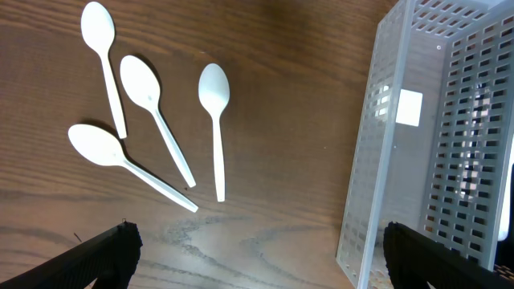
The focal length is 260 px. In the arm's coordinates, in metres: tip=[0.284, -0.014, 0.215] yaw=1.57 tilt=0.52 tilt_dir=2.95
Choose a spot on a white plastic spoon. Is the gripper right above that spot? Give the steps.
White plastic spoon: pixel (97, 25)
Where the gripper would land: (237, 182)
Error right in the picture ≈ -0.170 m
Error up in the picture ≈ 0.187 m
Picture right, in the arm's axes = (cos(yaw), sin(yaw)) = (cos(1.57), sin(1.57)) = (0.001, 1.000)
Picture up, in the arm's axes = (-sin(yaw), cos(yaw)) = (-1.000, 0.001)
Move = error right · picture right + error up · picture up = -0.170 · (0.001, 1.000) + 0.187 · (-1.000, 0.001) = (-0.187, -0.170) m
New position = tip + move = (0.284, -0.014) + (-0.187, -0.170) = (0.097, -0.184) m
Distance to move = √((-0.187)² + (-0.170)²) = 0.253 m
Lined up (within 0.02 m)? 0.253 ≥ 0.02, so no
